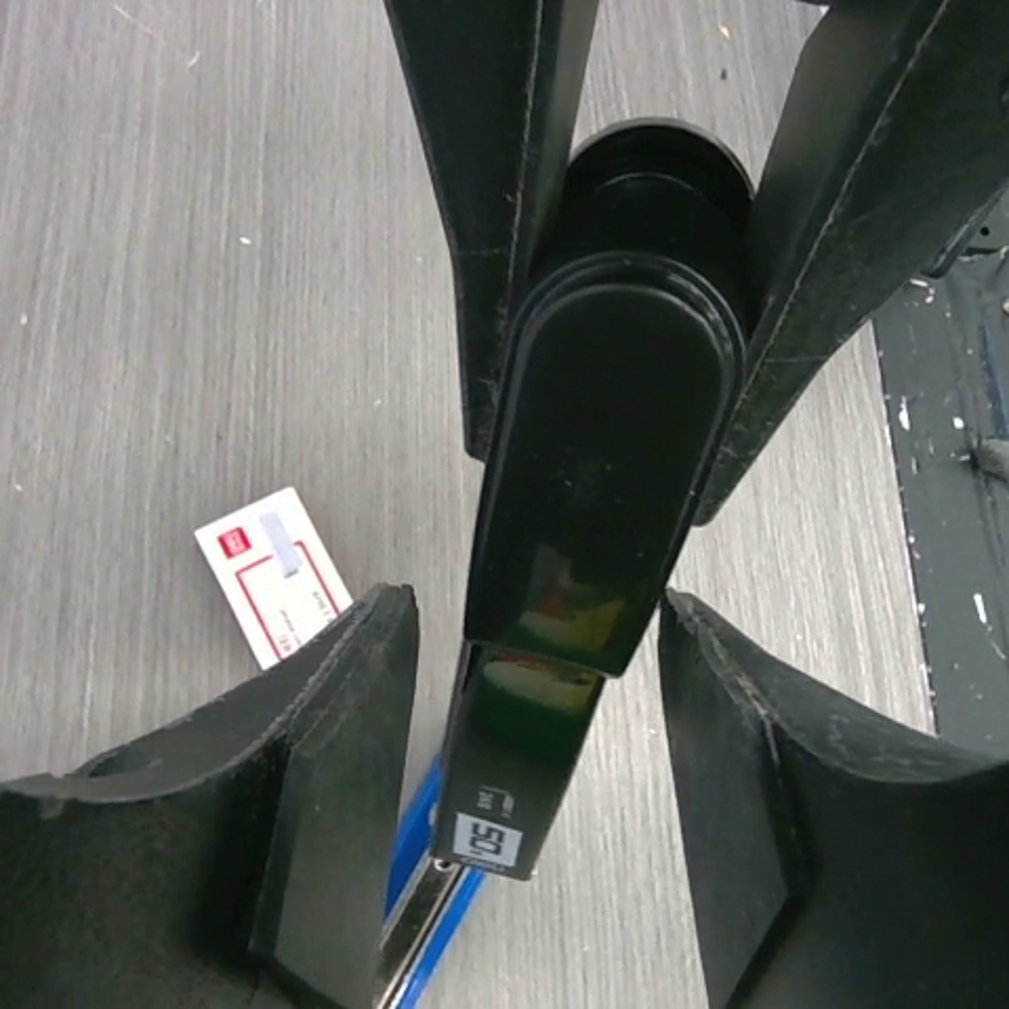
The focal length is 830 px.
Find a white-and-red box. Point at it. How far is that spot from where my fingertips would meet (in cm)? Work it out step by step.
Where the fingertips would meet: at (534, 610), depth ≈ 14.9 cm
White-and-red box: at (268, 558), depth ≈ 30.3 cm
Ahead = object depth - fingertip depth = 30.3 - 14.9 = 15.4 cm
Right of the fingertips ≈ -10.1 cm
Down from the fingertips ≈ 0.0 cm
Total distance = sqrt(ahead^2 + right^2 + down^2) = sqrt(15.4^2 + (-10.1)^2 + 0.0^2) = 18.4 cm
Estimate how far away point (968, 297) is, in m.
0.411
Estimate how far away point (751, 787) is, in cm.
8.3
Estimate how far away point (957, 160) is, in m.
0.078
